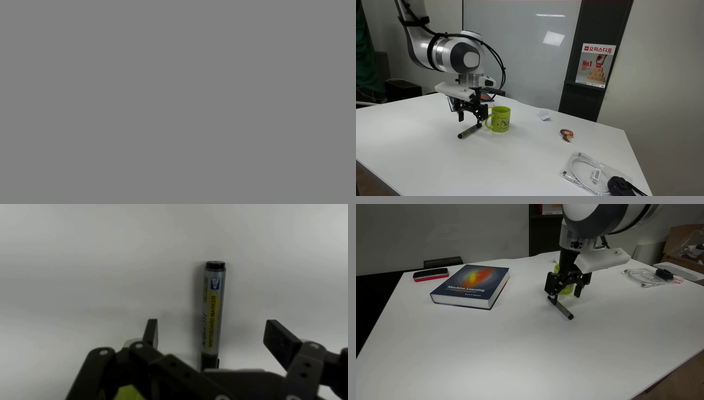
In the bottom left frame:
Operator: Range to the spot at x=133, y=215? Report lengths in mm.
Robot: 170 mm.
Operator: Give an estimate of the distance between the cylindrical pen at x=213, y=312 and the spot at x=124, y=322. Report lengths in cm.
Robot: 9.0 cm.
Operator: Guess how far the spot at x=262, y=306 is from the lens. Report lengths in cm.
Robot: 20.1 cm.
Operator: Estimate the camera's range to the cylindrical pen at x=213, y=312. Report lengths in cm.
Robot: 18.4 cm.
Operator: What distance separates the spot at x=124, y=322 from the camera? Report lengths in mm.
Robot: 203 mm.
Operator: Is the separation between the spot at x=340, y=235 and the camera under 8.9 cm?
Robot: No.
